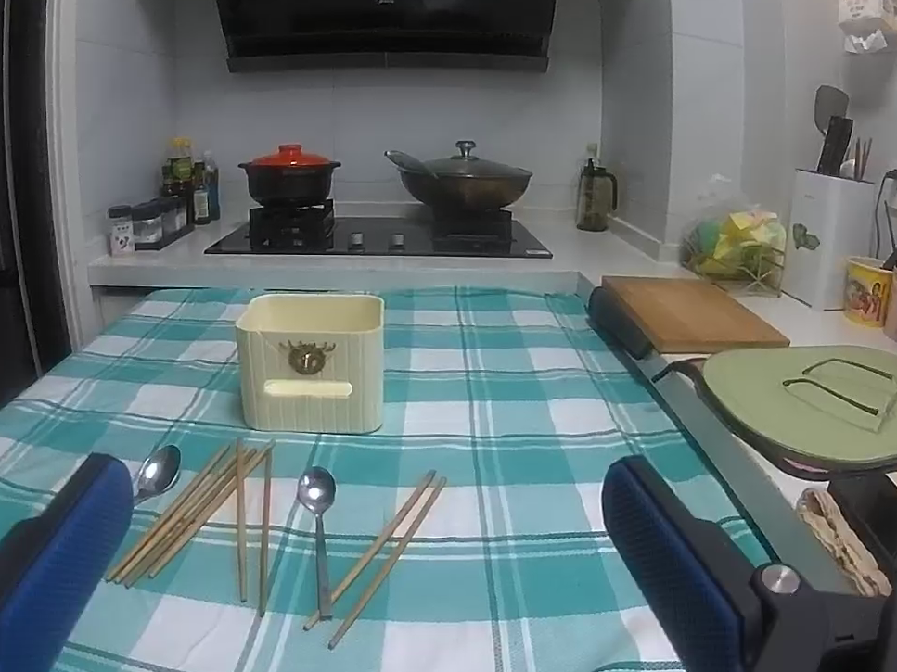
The cream utensil holder at (310,356) measures 155 mm across.
Comparing the cream utensil holder at (310,356) with the wooden chopstick at (433,494), the object at greater depth is the cream utensil holder.
The distance from the camera to the wooden cutting board at (681,313) is 749 mm.
